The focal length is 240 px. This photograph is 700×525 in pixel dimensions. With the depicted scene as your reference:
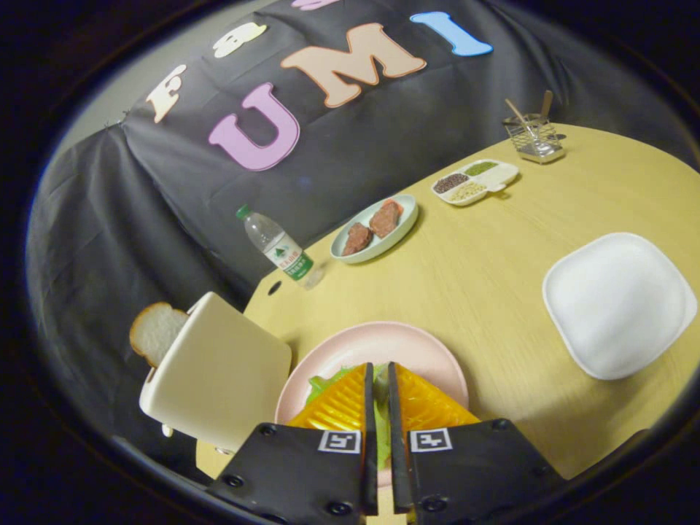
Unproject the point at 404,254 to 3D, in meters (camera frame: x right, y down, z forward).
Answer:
(0.084, -0.014, 0.366)

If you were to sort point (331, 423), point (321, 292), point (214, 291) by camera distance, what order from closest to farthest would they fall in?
1. point (331, 423)
2. point (321, 292)
3. point (214, 291)

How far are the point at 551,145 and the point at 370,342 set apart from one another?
0.50 metres

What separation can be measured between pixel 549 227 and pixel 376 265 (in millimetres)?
271

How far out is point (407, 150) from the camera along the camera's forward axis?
65.5cm

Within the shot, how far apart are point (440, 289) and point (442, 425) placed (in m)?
0.20

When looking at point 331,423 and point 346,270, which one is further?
point 346,270

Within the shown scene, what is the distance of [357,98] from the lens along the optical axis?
565 millimetres

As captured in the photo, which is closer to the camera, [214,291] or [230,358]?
[230,358]

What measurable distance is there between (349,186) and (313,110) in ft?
1.06

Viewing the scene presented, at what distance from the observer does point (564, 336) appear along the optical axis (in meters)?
0.11

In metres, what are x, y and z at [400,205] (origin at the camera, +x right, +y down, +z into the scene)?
(0.108, -0.145, 0.501)

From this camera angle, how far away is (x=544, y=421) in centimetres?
7.7

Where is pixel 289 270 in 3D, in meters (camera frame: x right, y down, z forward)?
(-0.122, 0.018, 0.473)

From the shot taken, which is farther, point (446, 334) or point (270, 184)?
point (270, 184)

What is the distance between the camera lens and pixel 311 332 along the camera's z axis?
13.82 inches

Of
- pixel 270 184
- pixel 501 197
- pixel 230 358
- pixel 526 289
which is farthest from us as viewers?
pixel 270 184

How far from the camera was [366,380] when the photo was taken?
0.12 metres

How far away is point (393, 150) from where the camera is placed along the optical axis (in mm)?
662

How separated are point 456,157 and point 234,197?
0.78 metres

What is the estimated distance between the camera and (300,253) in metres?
0.47

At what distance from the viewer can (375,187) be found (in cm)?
74.2

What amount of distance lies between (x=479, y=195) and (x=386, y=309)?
0.873 feet
